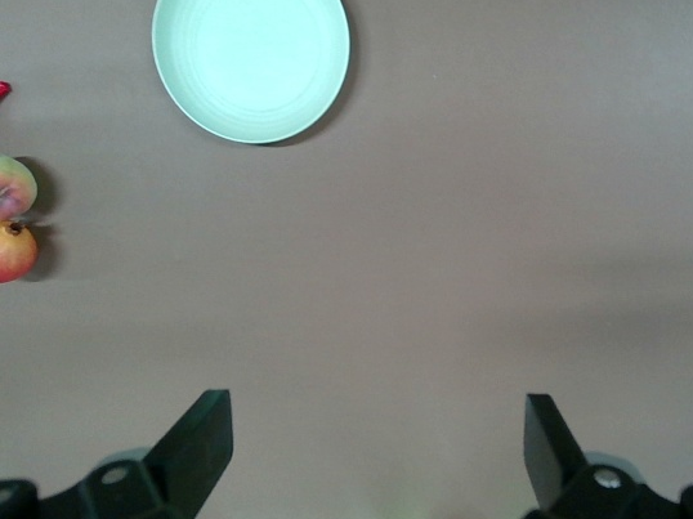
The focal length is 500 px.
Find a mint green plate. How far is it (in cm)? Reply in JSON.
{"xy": [250, 31], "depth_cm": 58.4}
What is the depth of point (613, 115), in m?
0.594
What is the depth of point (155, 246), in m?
0.633
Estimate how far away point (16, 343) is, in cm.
65.8
